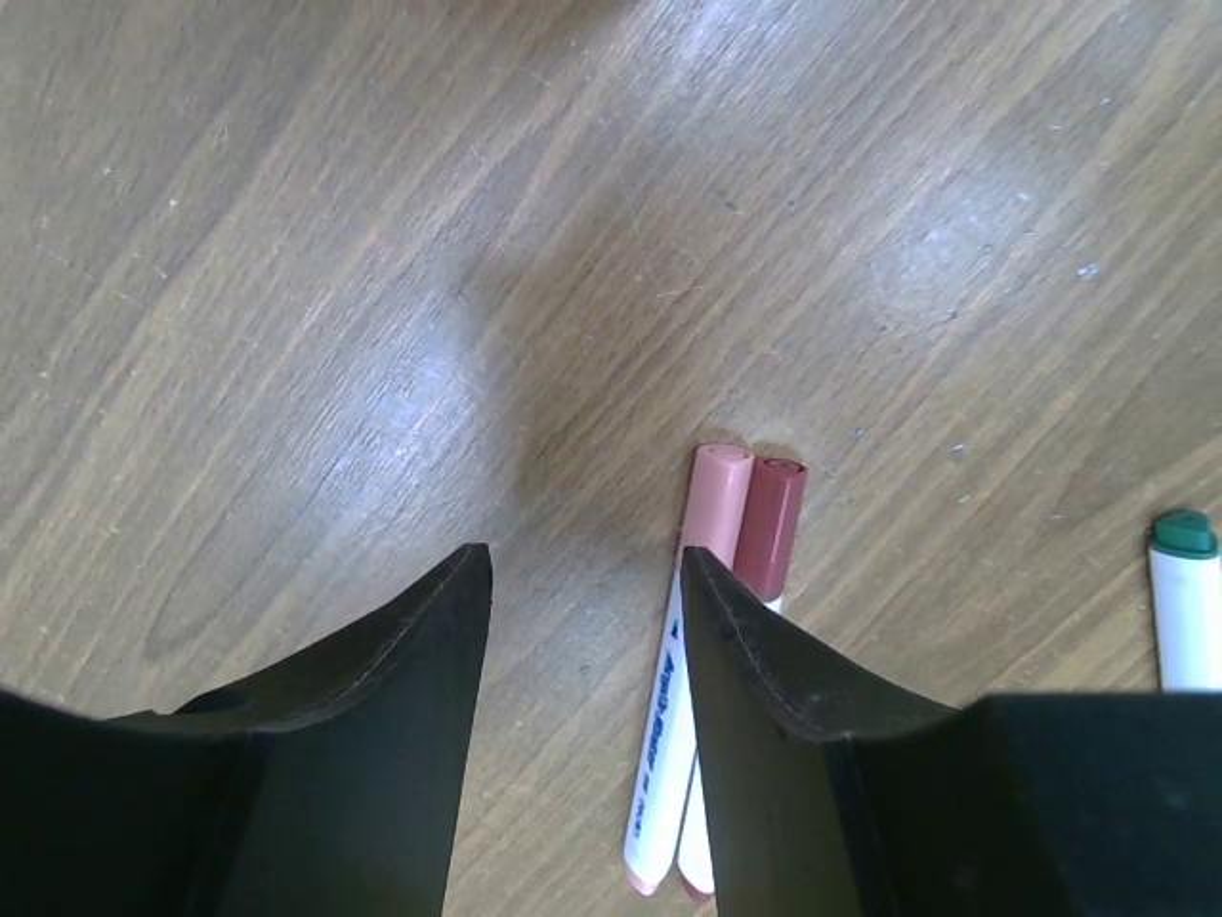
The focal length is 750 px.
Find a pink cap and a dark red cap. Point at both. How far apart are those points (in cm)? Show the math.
Pink cap: at (722, 467), depth: about 16.3 cm
Dark red cap: at (778, 478), depth: about 16.2 cm
Gap in the image plane: about 1.2 cm
Depth gap = 16.3 - 16.2 = 0.1 cm
Straight-line distance = sqrt(gap in the image plane^2 + depth gap^2) = sqrt(1.2^2 + 0.1^2) = 1.2 cm
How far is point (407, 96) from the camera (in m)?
0.142
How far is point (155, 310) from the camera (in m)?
0.155
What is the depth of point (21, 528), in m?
0.171
